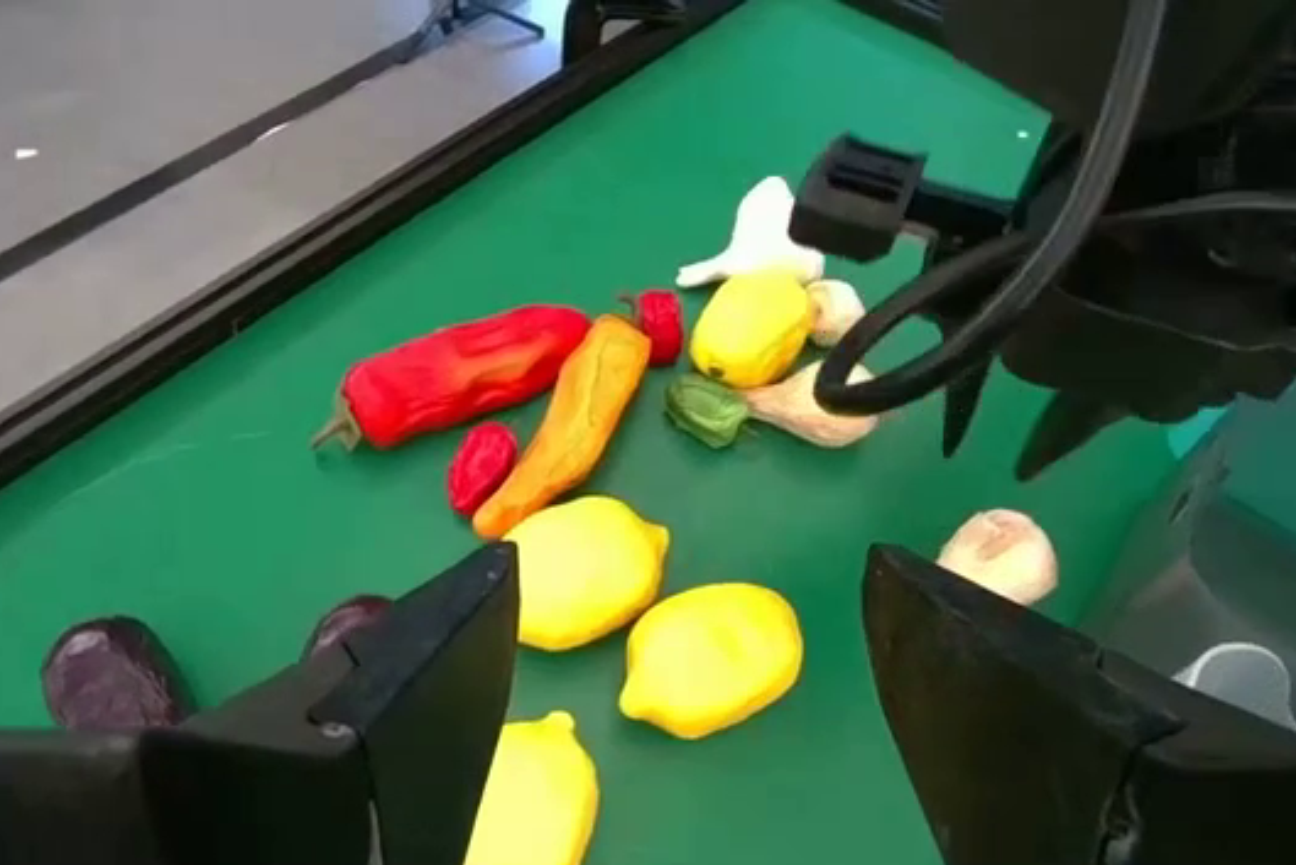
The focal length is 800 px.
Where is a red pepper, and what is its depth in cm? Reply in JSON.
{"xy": [481, 363], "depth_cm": 34.1}
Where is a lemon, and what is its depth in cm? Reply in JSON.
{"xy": [716, 640], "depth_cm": 26.6}
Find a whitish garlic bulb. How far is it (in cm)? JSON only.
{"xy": [998, 552], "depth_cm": 31.5}
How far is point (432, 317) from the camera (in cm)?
39.0
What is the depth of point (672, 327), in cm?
37.6
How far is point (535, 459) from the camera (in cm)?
32.2
